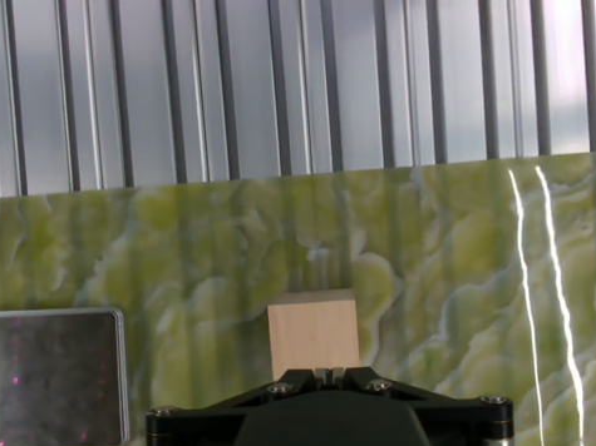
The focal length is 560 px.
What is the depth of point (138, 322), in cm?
43.4
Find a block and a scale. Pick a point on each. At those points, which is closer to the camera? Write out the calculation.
Block: at (313, 332), depth ≈ 38.0 cm
Scale: at (43, 378), depth ≈ 41.9 cm
Compare the depths: 38.0 < 41.9
Answer: block
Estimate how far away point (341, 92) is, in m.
0.434
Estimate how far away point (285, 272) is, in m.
0.436
